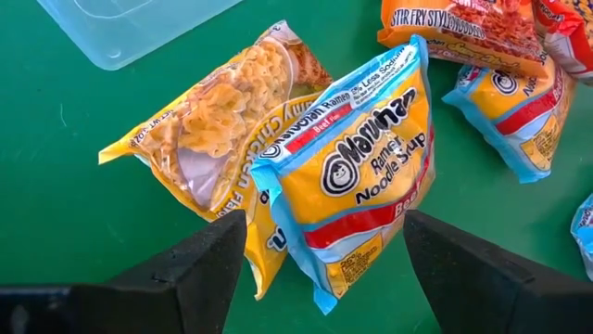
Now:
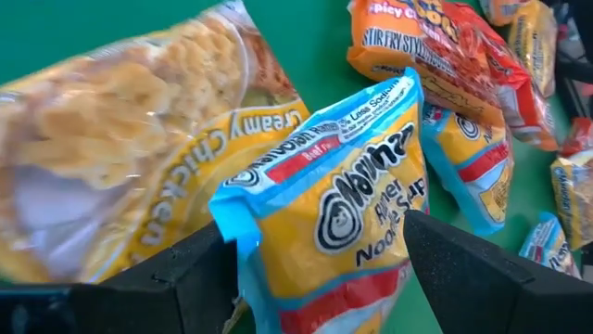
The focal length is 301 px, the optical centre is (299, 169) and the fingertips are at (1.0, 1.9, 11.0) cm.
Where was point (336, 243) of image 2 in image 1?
[338, 189]
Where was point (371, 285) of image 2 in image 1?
[371, 216]
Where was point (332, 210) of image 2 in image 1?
[332, 167]
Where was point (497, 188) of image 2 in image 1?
[540, 138]
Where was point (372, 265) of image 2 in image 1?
[371, 203]
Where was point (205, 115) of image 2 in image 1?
[267, 108]
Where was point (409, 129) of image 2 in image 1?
[410, 93]
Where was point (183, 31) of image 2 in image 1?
[249, 55]
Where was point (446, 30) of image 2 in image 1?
out of view
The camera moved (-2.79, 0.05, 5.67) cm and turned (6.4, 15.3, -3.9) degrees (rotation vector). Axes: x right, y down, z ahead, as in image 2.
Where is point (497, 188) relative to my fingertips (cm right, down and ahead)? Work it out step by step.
Same point in image 1: (540, 138)
Lens distortion: small
Without the rotation = (540, 138) rotated by (-6.4, -15.3, 3.9) degrees = (429, 185)
Shift in x = 429 - 497 = -68 px
Pixels from centre = 429 - 299 = 130 px
Depth = (focal length * move right - pixels from centre * move ahead) / shift = (301 * (-2.79) - 130 * 5.67) / (-68) = (-839.79 - 737.1) / (-68) = -1576.89 / (-68) = 23.2 cm
Right of the camera = (x - centre x) * depth / focal length = (497 - 299) * 23.2 / 301 = 15.3 cm
Down from the camera = (y - centre y) * depth / focal length = (188 - 169) * 23.2 / 301 = 1.5 cm
From the fingertips = (right, down, depth) - fingertips = (15.3, 1.5, 23.2) - (1.0, 1.9, 11.0) = (14.3, -0.4, 12.2) cm
Between the fingers? no
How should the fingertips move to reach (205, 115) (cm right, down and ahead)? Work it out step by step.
Same point in image 1: (267, 108)
Lens distortion: small
Without the rotation = (267, 108) rotated by (-6.4, -15.3, 3.9) degrees = (186, 135)
Shift in y = 135 - 115 = 20 px
Pixels from centre = 135 - 169 = -34 px
Depth = (focal length * move down - pixels from centre * move ahead) / shift = (301 * 0.05 - (-34) * 5.67) / 20 = (15.05 - (-192.78)) / 20 = 207.83 / 20 = 10.4 cm
Right of the camera = (x - centre x) * depth / focal length = (205 - 299) * 10.4 / 301 = -3.2 cm
Down from the camera = (y - centre y) * depth / focal length = (115 - 169) * 10.4 / 301 = -1.9 cm
From the fingertips = (right, down, depth) - fingertips = (-3.2, -1.9, 10.4) - (1.0, 1.9, 11.0) = (-4.2, -3.8, -0.6) cm
Between the fingers? no
